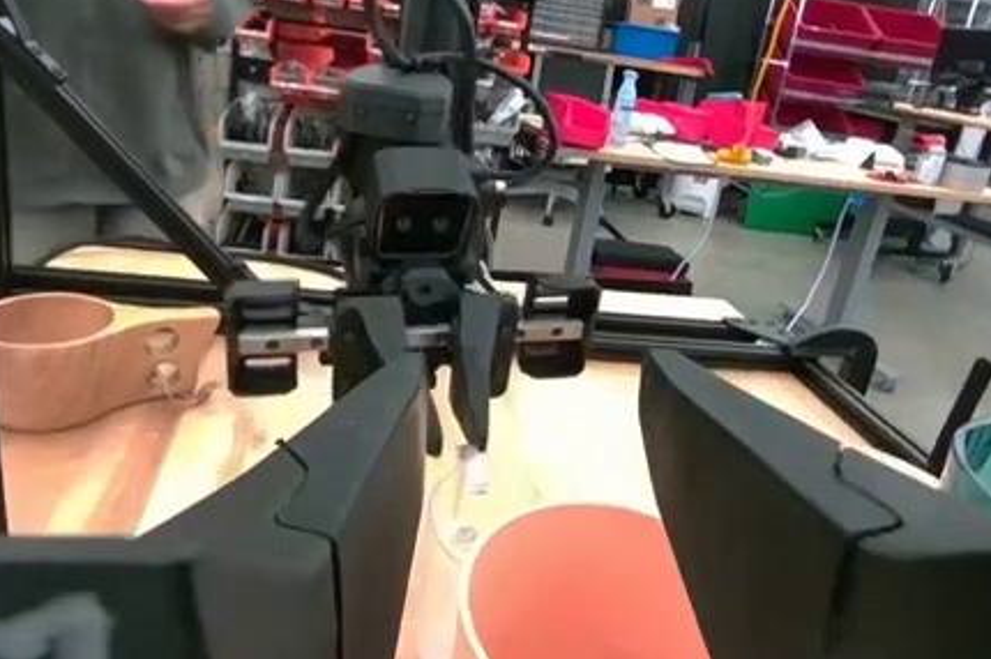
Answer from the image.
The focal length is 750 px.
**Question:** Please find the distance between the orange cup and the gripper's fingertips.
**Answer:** About 4.2 inches straight-line.

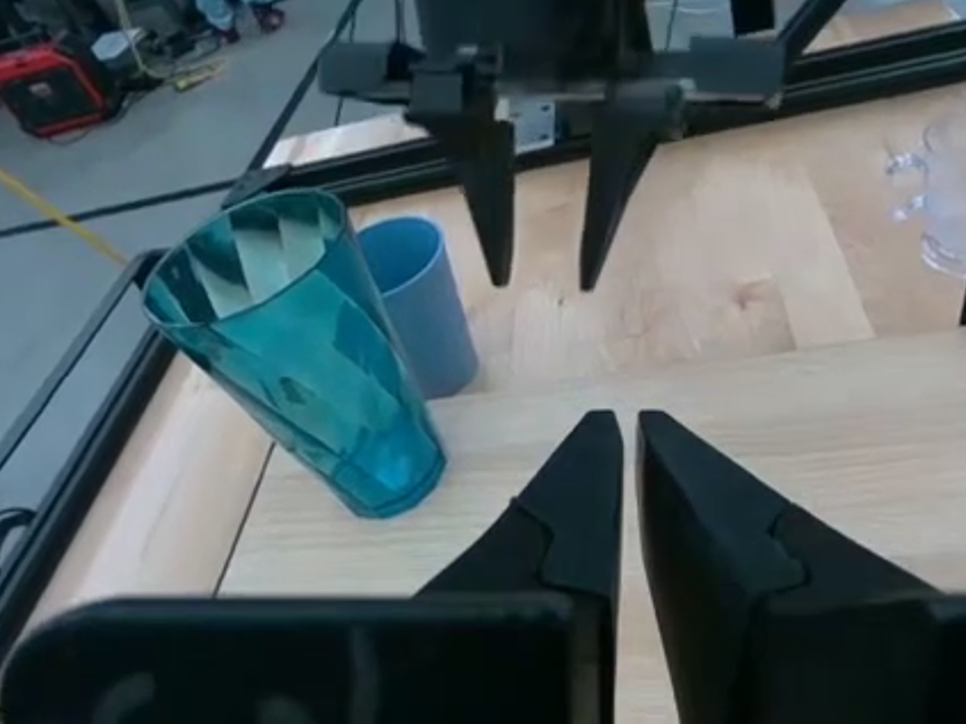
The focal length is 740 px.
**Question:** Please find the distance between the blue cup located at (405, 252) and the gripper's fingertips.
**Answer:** About 15.6 inches straight-line.

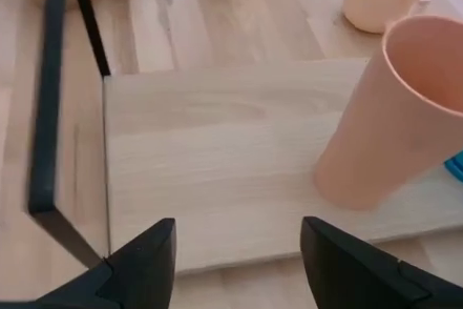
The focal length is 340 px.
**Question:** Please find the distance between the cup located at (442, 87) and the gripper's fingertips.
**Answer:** About 7.5 inches straight-line.

